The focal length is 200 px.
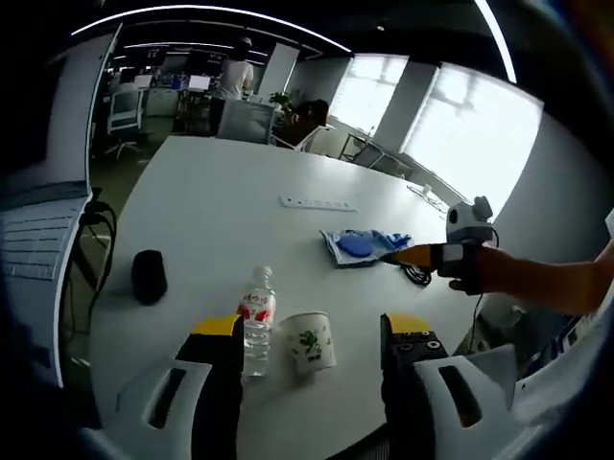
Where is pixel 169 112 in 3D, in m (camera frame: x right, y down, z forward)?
(-3.436, -2.792, 3.339)

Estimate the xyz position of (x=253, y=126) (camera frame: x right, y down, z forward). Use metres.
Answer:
(-0.490, -0.853, 1.493)

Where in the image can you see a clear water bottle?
[255,320]

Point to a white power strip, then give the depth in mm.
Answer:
(318, 202), 672 mm

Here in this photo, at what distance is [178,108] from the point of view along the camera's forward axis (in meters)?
3.215

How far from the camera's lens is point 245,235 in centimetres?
42.7

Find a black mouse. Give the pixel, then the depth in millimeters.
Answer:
(149,276), 230 millimeters

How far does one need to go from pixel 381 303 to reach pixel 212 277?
13.67 inches

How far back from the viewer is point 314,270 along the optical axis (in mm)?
419

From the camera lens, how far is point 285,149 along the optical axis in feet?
3.493

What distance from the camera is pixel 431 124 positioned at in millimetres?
2258

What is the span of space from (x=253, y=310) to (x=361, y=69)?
478.3 centimetres

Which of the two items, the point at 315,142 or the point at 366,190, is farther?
the point at 315,142

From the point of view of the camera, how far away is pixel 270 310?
255 millimetres

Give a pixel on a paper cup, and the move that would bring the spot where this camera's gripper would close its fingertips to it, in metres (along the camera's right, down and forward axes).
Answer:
[313,342], offset (0.004, 0.096, 0.106)

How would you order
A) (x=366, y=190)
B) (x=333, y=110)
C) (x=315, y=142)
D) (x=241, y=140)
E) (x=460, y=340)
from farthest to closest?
(x=333, y=110) → (x=315, y=142) → (x=241, y=140) → (x=366, y=190) → (x=460, y=340)

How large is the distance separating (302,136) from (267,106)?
1.914 feet

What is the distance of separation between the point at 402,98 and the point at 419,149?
3.196 ft

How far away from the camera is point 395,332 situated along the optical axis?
0.086m

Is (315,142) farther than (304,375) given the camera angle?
Yes

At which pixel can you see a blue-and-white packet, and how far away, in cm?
(358, 245), 52.3 cm

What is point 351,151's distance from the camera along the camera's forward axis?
3.310 metres

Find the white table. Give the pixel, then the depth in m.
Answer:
(221,201), 0.488 m
